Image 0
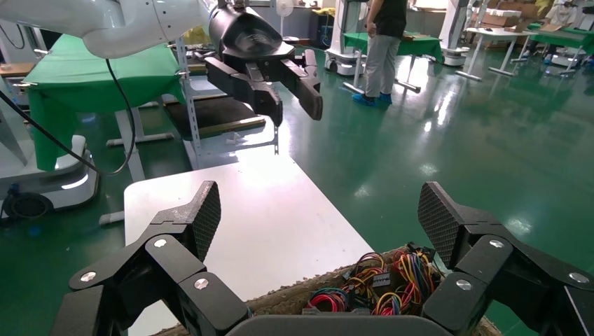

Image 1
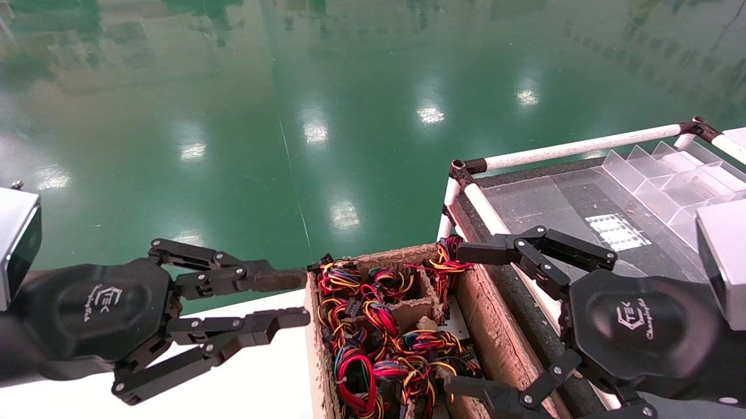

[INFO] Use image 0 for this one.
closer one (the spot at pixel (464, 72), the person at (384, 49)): The person at (384, 49).
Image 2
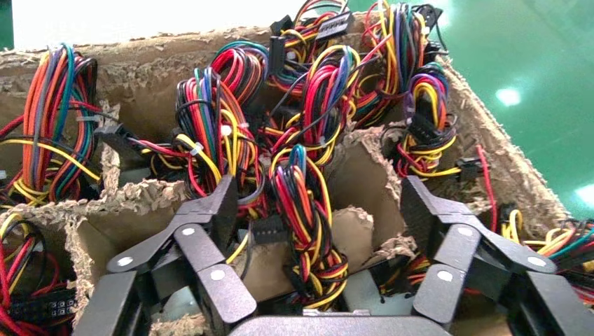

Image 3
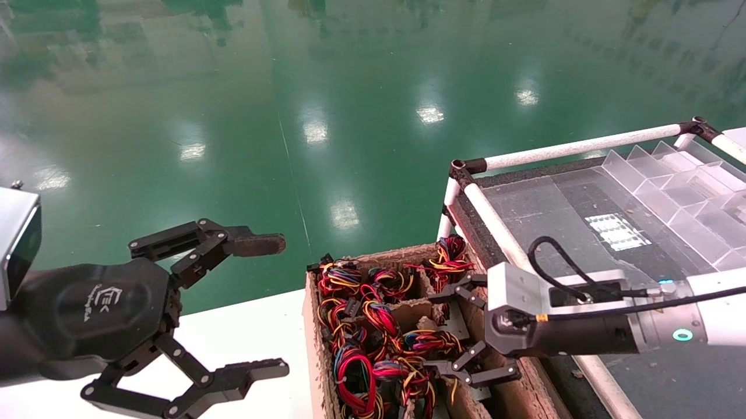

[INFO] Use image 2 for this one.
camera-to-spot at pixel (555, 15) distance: 1.97 metres.
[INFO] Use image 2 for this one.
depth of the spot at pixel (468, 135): 0.22 metres.
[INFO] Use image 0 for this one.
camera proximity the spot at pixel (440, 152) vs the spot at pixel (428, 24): The spot at pixel (440, 152).
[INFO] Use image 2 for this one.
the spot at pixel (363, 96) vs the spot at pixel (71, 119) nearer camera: The spot at pixel (71, 119).
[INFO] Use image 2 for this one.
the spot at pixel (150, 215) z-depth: 0.19 metres.
